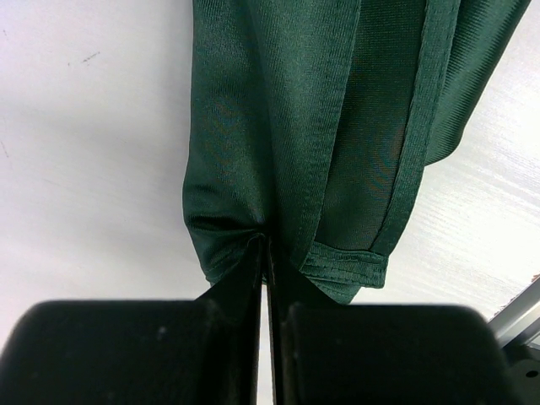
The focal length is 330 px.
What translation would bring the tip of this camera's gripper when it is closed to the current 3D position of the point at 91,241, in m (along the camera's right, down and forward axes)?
(-0.083, 0.000, 0.009)

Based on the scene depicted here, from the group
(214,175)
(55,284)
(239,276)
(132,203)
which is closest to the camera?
(239,276)

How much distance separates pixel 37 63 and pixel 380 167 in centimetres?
13.0

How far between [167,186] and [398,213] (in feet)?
0.31

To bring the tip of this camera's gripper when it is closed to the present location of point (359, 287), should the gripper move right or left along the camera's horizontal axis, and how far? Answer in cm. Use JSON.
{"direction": "right", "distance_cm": 4.3}

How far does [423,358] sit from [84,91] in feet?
0.45

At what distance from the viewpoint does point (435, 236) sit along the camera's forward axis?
150 mm

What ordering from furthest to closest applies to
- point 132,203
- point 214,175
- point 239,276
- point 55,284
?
point 55,284 → point 132,203 → point 214,175 → point 239,276

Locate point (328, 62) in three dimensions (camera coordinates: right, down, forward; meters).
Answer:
(0.018, -0.045, 0.103)

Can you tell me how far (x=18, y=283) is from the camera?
0.572 feet

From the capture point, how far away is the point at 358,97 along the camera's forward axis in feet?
0.36

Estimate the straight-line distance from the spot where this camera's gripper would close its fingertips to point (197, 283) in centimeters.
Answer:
4.5

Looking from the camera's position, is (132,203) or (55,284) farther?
(55,284)

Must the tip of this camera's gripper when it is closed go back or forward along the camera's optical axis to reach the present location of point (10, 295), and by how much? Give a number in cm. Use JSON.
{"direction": "forward", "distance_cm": 2.9}

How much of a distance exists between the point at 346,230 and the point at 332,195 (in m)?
0.02

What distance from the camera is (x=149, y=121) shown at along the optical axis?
0.13 metres

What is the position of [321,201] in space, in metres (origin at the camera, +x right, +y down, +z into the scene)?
(0.019, -0.001, 0.125)

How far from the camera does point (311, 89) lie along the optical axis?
0.11 m

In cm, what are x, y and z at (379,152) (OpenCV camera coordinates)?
(3.8, -1.8, 11.5)

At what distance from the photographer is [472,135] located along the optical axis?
0.416 ft

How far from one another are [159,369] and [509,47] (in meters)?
0.14

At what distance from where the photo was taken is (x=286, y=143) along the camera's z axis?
11.6 cm

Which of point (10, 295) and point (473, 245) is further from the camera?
point (10, 295)

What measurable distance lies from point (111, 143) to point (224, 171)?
1.98 inches

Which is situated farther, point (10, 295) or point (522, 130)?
point (10, 295)

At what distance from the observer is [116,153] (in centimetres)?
13.5

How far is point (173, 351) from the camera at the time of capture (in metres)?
0.03
